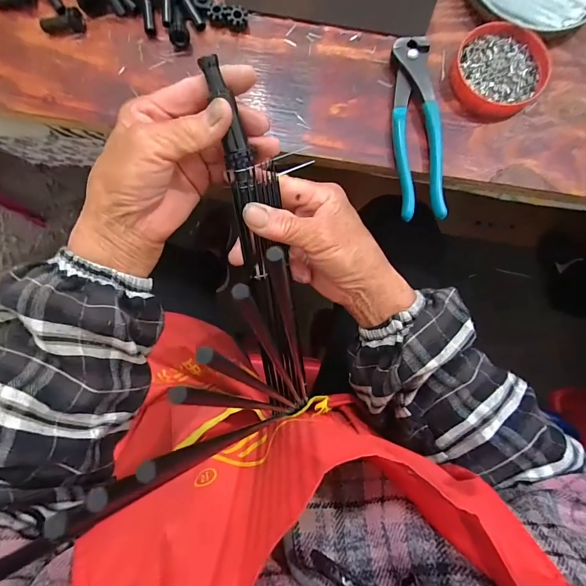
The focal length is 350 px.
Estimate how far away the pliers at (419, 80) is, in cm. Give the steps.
Opposite edges: (399, 37), (410, 221)
Real size parallel to the image plane ≈ 16.3 cm
Size in pixels = √((410 − 399)² + (221 − 37)²) = 184 px
Distance from the camera = focal length × real size ÷ size in pixels = 350 × 16.3 ÷ 184 = 31.0 cm
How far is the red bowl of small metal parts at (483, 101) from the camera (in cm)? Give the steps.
Opposite edges: (449, 71), (550, 71)
Real size parallel to the image plane ≈ 9.1 cm
Size in pixels = 550 − 449 = 101 px
Distance from the camera = focal length × real size ÷ size in pixels = 350 × 9.1 ÷ 101 = 31.5 cm
